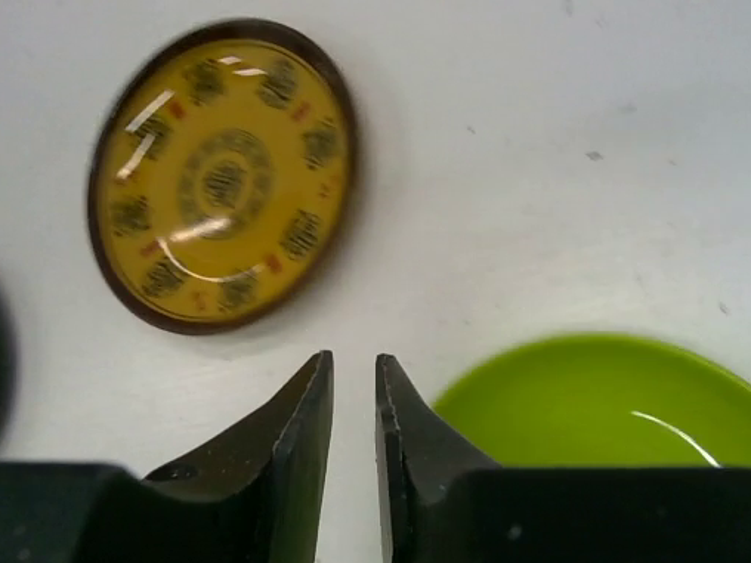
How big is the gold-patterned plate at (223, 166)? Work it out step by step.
Real span ~ 15.0 cm
Edge pixels: (149, 321), (294, 31)
Apparent span = sqrt((294 - 149)**2 + (321 - 31)**2) = 324 px
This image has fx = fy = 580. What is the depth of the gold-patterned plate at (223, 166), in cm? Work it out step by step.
Distance from the camera = focal length * real span / apparent span = 580 * 15.0 / 324 = 26.9 cm
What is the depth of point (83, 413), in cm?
29.9
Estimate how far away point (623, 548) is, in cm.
3.0
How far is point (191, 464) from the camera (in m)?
0.08
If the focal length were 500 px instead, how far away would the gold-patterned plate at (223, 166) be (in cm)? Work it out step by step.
Distance from the camera = focal length * real span / apparent span = 500 * 15.0 / 324 = 23.1 cm
